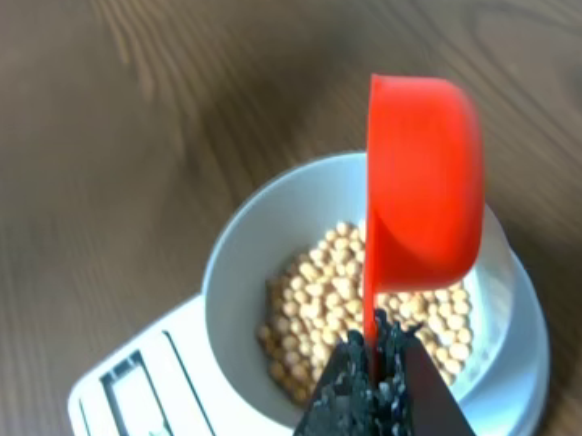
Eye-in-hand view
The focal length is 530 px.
Find the distance between point (285,126) and point (535,201). (Unit: cm) Just the number. -> 17.9
What's the depth of point (285,126) in this frame, in cm? Just the number. -> 37.7
Estimate the camera's range to point (434,273). (Unit: cm) Just the number. -> 10.4
Looking at this photo, what's the depth of point (164,226), in cm? Just the number. -> 35.5
Is it the case that point (175,186) lies farther from the camera than point (535,201)? -> Yes.
